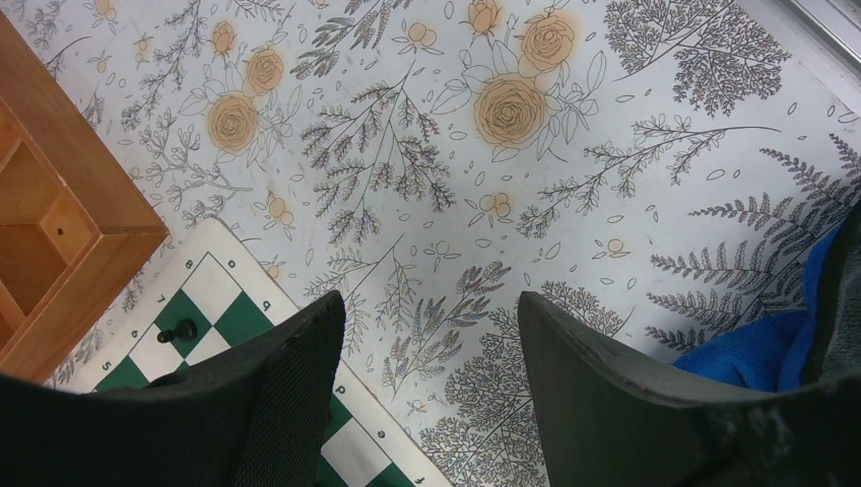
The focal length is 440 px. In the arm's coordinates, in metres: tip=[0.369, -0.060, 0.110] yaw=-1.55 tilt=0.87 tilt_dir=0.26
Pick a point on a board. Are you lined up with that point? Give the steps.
Board: pixel (213, 288)
Where the gripper would land if lowered vertically: (484, 272)
Offset right in the picture ≈ -0.186 m
Offset up in the picture ≈ -0.014 m
Picture right, in the arm's axes = (cos(yaw), sin(yaw)) = (cos(-1.55), sin(-1.55)) = (0.021, -1.000)
Picture up, in the arm's axes = (-sin(yaw), cos(yaw)) = (1.000, 0.021)
Move = offset right * picture right + offset up * picture up = -0.186 * (0.021, -1.000) + (-0.014) * (1.000, 0.021) = (-0.018, 0.186) m
New position = tip + move = (0.369, -0.060) + (-0.018, 0.186) = (0.351, 0.126) m
Distance to move = sqrt((-0.018)^2 + 0.186^2) = 0.187 m
Lined up (within 0.02 m)? 0.187 >= 0.02, so no
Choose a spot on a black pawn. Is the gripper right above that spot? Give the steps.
Black pawn: pixel (184, 332)
Where the gripper would land if lowered vertically: (484, 272)
Offset right in the picture ≈ -0.208 m
Offset up in the picture ≈ -0.045 m
Picture right, in the arm's axes = (cos(yaw), sin(yaw)) = (cos(-1.55), sin(-1.55)) = (0.021, -1.000)
Picture up, in the arm's axes = (-sin(yaw), cos(yaw)) = (1.000, 0.021)
Move = offset right * picture right + offset up * picture up = -0.208 * (0.021, -1.000) + (-0.045) * (1.000, 0.021) = (-0.049, 0.207) m
New position = tip + move = (0.369, -0.060) + (-0.049, 0.207) = (0.320, 0.147) m
Distance to move = sqrt((-0.049)^2 + 0.207^2) = 0.213 m
Lined up (within 0.02 m)? 0.213 >= 0.02, so no
